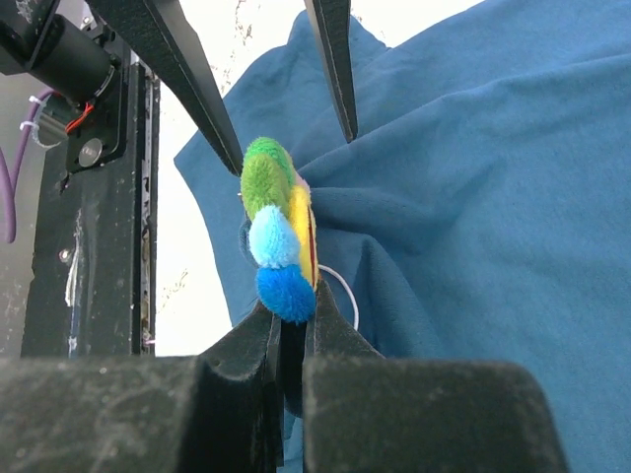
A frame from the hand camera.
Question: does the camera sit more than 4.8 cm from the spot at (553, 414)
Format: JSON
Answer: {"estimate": false}

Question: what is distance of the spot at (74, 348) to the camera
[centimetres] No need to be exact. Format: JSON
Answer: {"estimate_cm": 31}

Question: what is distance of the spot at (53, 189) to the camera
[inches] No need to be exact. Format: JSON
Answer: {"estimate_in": 15}

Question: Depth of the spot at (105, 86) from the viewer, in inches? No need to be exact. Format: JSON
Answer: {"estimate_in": 15}

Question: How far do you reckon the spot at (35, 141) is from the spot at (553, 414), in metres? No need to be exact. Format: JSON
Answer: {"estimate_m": 0.53}

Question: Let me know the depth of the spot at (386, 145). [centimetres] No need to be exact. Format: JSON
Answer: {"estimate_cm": 23}

